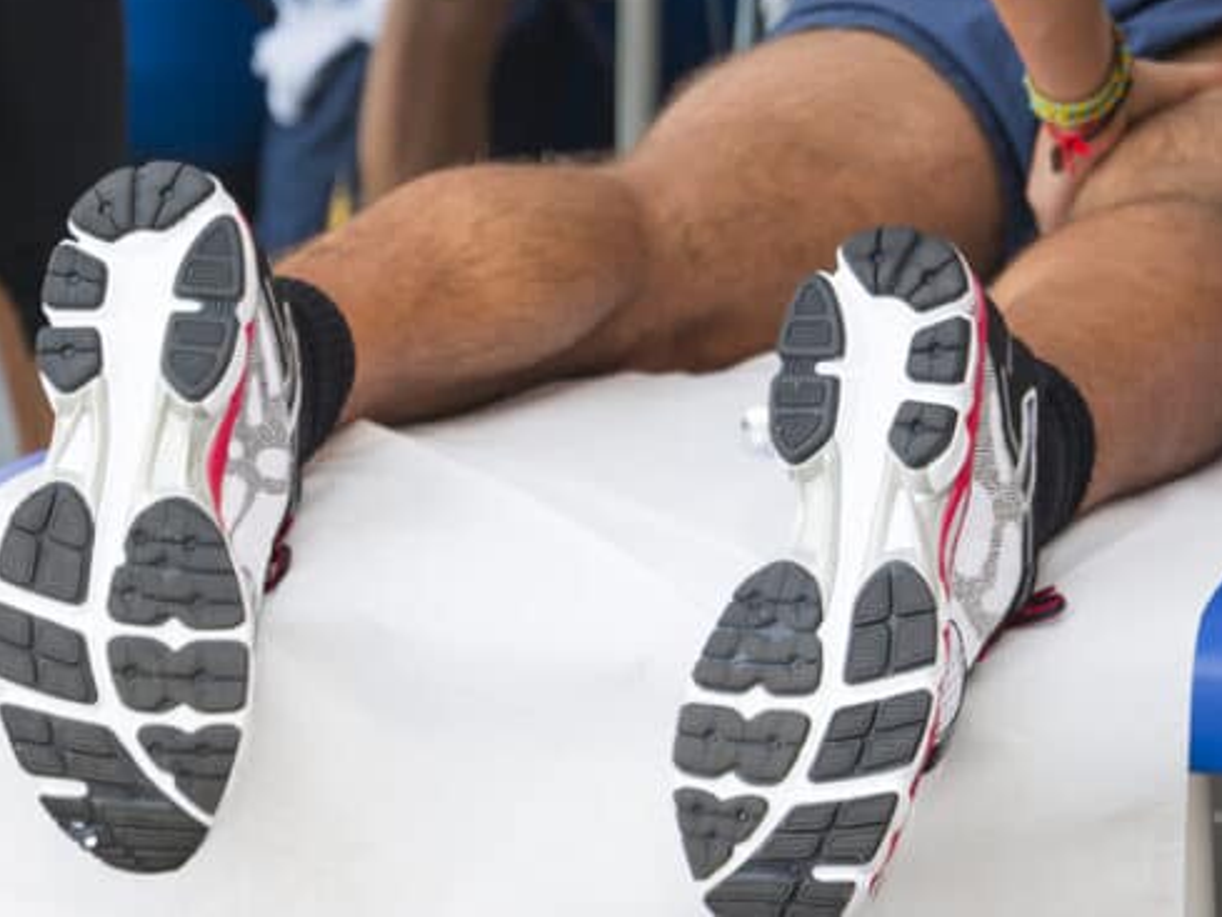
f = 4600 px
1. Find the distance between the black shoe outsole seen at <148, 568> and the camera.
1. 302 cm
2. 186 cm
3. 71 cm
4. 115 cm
2. 186 cm
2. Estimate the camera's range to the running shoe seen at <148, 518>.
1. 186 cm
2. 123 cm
1. 186 cm
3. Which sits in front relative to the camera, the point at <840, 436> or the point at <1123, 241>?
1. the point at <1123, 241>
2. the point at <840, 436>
2. the point at <840, 436>
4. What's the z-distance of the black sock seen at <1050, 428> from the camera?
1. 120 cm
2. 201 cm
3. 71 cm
2. 201 cm
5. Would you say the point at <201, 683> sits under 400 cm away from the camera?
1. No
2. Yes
2. Yes
